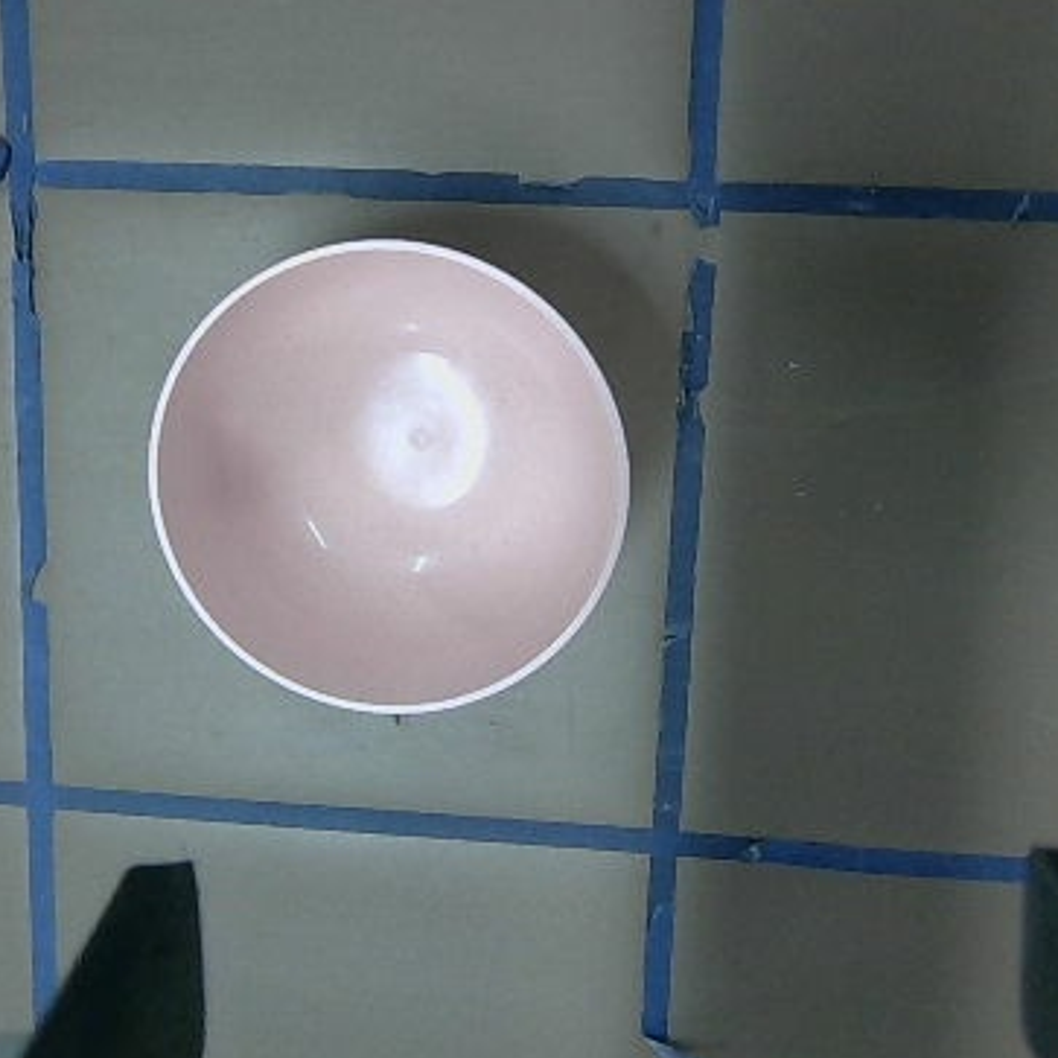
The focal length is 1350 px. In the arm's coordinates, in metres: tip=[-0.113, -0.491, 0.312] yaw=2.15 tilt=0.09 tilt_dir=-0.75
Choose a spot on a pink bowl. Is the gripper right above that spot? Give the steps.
Pink bowl: at (389, 447)
Where the gripper would land: (616, 487)
Error right in the image: about -0.079 m
Error up in the image: about 0.003 m
Image right, in the arm's axes = (cos(yaw), sin(yaw)) = (cos(2.15), sin(2.15)) = (-0.547, 0.837)
Image up, in the arm's axes = (-sin(yaw), cos(yaw)) = (-0.837, -0.547)
Move = error right * image right + error up * image up = -0.079 * (-0.547, 0.837) + 0.003 * (-0.837, -0.547) = (0.041, -0.068) m
New position = tip + move = (-0.113, -0.491) + (0.041, -0.068) = (-0.072, -0.559) m
Length of the move = sqrt(0.041^2 + (-0.068)^2) = 0.079 m
Lined up (within 0.02 m)? 0.079 >= 0.02, so no
